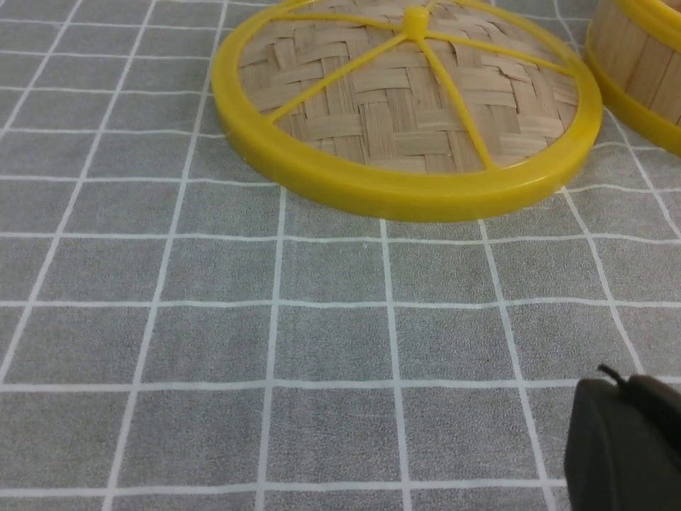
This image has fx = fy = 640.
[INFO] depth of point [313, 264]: 10.9 inches
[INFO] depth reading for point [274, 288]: 10.4 inches
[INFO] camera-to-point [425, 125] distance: 12.5 inches
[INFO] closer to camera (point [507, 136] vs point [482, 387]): point [482, 387]
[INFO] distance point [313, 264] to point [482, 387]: 3.5 inches
